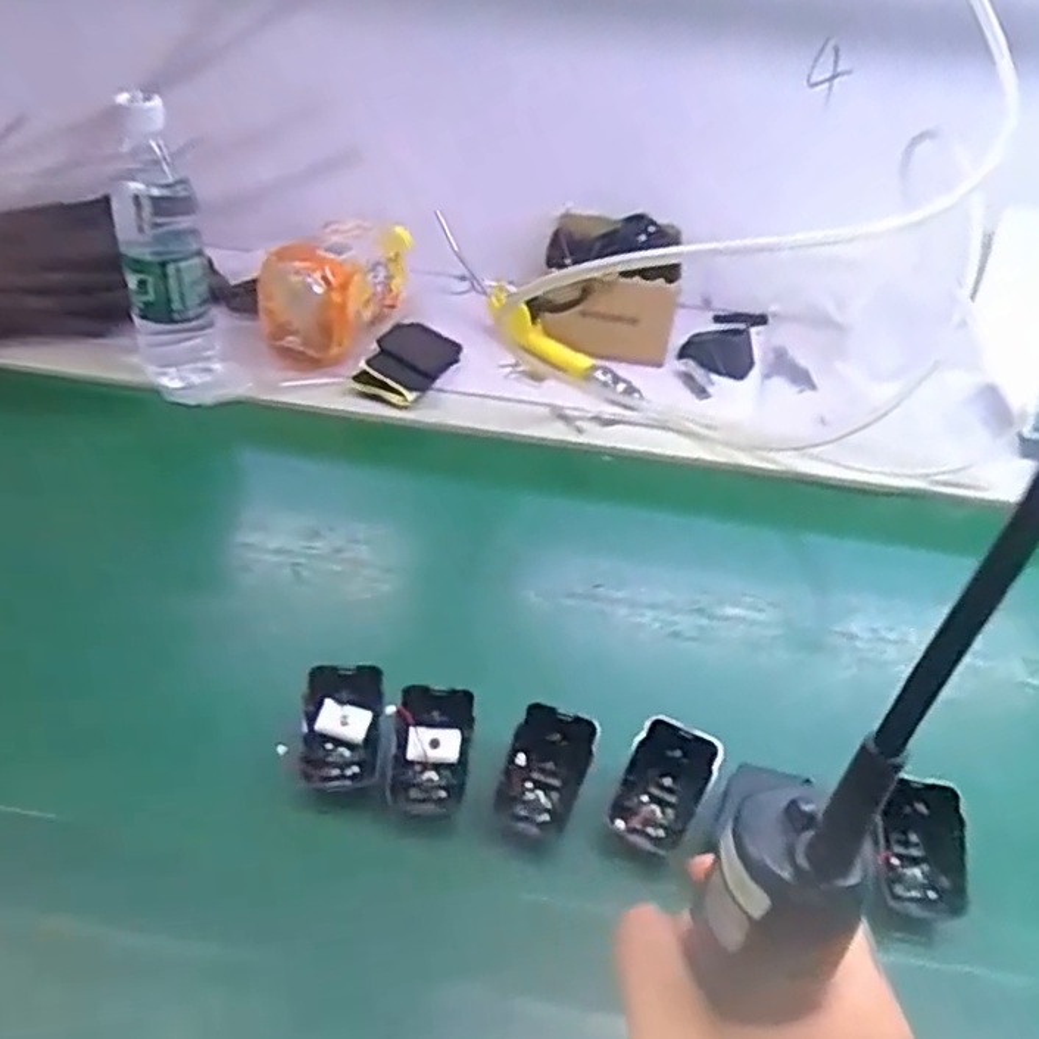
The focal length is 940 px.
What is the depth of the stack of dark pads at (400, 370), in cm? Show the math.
Endpoints: (431, 327), (382, 401)
Physical size ≈ 7.9 cm
Size in pixels = sqrt((431 - 382)^2 + (401 - 327)^2) = 89 px
Distance = focal length * physical size / size in pixels = 940 * 7.9 / 89 = 83.4 cm
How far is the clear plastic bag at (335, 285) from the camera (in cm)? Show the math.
Endpoints: (256, 294), (404, 294)
Physical size ≈ 13.5 cm
Size in pixels = 404 - 256 = 148 px
Distance = focal length * physical size / size in pixels = 940 * 13.5 / 148 = 85.7 cm
